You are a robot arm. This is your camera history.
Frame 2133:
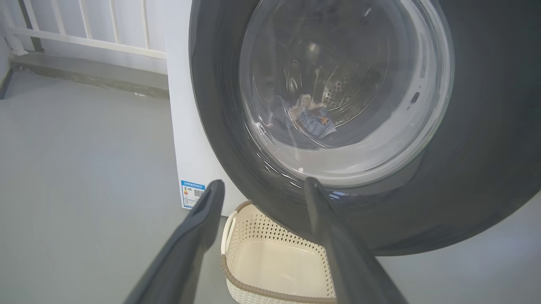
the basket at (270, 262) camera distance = 52.5 centimetres.
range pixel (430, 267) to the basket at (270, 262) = 46.9 centimetres.
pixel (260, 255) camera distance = 53.7 centimetres.
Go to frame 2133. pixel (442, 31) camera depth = 28.4 centimetres.
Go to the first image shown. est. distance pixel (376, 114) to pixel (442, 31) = 16.6 centimetres.
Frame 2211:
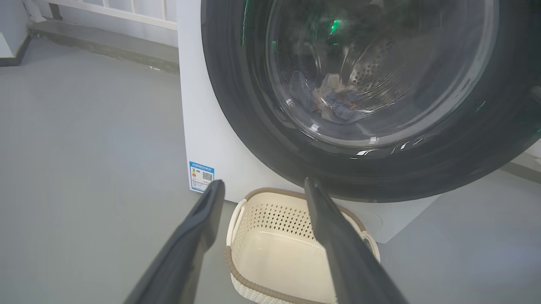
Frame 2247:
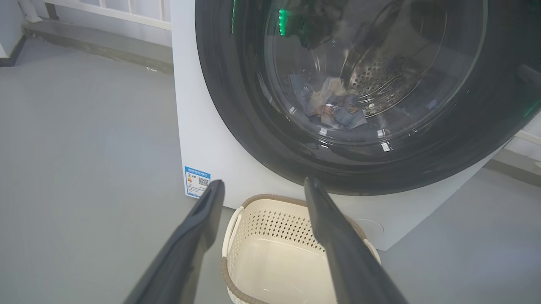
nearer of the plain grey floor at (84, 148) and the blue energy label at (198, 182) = The blue energy label.
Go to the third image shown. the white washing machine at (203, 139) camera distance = 41.8 centimetres.
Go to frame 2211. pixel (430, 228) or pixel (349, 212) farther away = Pixel (430, 228).
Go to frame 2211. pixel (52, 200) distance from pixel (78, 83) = 54.6 centimetres.
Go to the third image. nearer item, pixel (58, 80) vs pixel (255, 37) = Pixel (255, 37).
